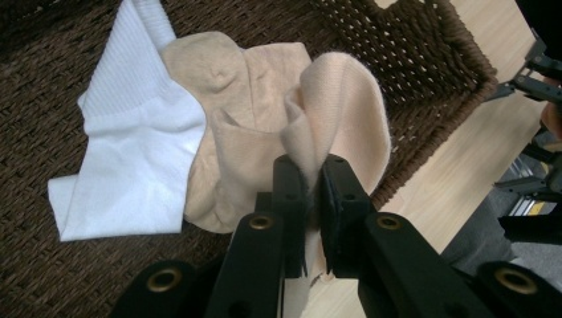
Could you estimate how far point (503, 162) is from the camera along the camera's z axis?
381 mm

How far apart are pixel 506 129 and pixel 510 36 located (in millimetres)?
130

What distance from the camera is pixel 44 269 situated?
21.1 centimetres

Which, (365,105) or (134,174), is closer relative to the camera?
(365,105)

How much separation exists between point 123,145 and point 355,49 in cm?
22.8

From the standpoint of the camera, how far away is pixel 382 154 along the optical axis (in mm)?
127

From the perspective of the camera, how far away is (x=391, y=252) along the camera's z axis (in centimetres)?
6.1

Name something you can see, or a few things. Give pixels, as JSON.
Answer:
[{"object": "soft peach sock", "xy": [345, 111]}]

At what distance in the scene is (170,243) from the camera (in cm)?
23.9

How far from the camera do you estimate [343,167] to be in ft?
0.319

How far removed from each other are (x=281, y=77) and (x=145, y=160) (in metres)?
0.132

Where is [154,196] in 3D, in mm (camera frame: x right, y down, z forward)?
(-99, 29, 225)

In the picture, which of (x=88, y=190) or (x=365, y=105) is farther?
(x=88, y=190)

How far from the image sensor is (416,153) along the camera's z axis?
0.196m

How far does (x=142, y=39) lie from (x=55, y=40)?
70mm

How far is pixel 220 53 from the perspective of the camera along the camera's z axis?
22.7cm

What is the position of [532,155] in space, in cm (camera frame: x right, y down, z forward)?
(113.8, -1.6, 129.4)
